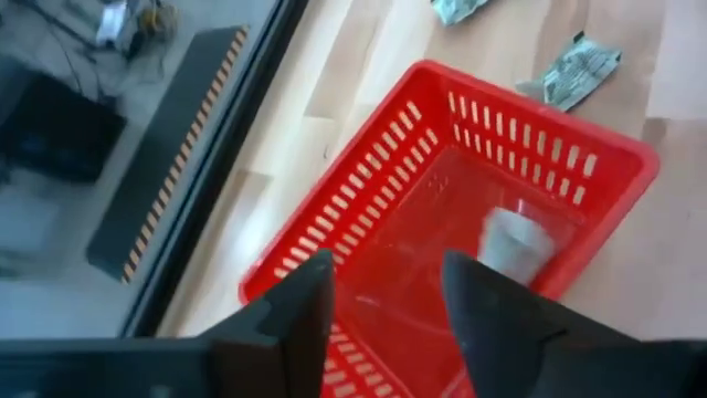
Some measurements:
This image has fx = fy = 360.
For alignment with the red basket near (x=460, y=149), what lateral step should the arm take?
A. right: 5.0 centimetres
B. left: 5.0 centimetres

A.

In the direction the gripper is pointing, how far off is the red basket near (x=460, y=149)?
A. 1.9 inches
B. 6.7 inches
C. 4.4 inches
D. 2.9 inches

C.

